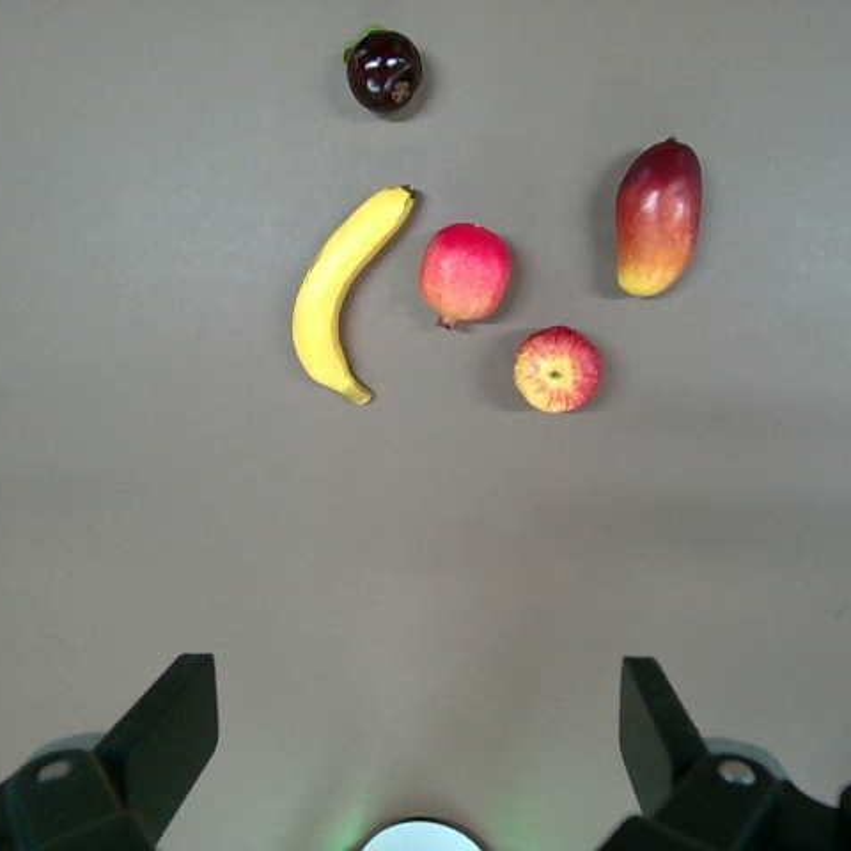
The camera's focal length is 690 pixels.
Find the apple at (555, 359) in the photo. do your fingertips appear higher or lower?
lower

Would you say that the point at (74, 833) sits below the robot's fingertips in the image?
yes

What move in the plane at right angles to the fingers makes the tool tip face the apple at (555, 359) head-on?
8.6 cm to the right; 8.7 cm up

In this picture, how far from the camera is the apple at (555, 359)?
roughly 55.5 cm

